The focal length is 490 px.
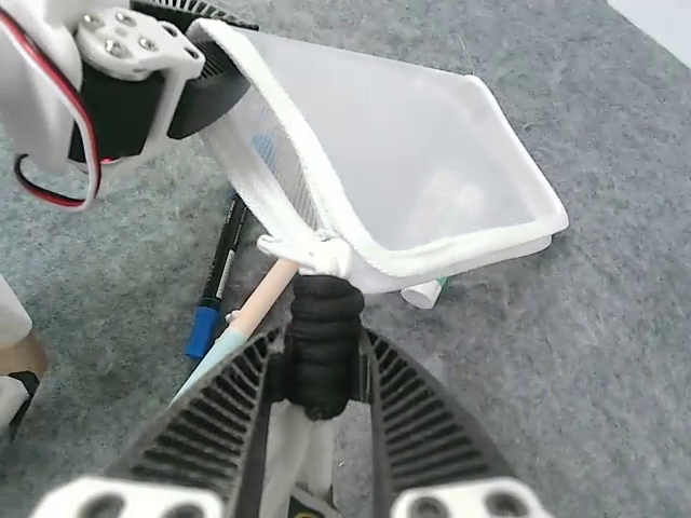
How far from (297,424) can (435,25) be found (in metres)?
0.366

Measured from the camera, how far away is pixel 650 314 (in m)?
0.298

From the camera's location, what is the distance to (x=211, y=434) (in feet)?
0.293

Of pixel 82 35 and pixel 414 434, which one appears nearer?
pixel 414 434

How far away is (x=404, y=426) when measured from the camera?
93mm

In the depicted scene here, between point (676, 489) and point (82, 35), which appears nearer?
point (82, 35)

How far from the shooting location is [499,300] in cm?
28.6

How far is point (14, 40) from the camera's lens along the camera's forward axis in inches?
5.12

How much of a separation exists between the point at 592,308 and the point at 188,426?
10.49 inches

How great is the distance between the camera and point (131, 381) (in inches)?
9.46

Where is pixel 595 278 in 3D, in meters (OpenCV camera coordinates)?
(0.149, 0.012, 0.303)

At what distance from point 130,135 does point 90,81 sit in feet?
0.075

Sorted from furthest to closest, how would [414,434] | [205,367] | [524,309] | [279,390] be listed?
1. [524,309]
2. [205,367]
3. [279,390]
4. [414,434]

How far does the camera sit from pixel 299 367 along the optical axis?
0.121 metres

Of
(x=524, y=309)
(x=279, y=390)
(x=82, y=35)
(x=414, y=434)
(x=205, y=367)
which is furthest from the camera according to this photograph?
(x=524, y=309)

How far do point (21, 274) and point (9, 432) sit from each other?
0.271ft

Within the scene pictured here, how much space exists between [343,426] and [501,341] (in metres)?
0.101

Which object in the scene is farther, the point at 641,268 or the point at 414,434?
the point at 641,268

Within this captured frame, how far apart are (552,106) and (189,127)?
293 millimetres

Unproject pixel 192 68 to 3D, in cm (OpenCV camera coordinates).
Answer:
(-5.4, -6.3, 16.2)

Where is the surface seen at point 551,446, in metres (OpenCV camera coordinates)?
(0.101, 0.096, 0.252)

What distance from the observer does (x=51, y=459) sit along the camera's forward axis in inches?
8.63

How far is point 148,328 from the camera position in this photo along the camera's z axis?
253 mm
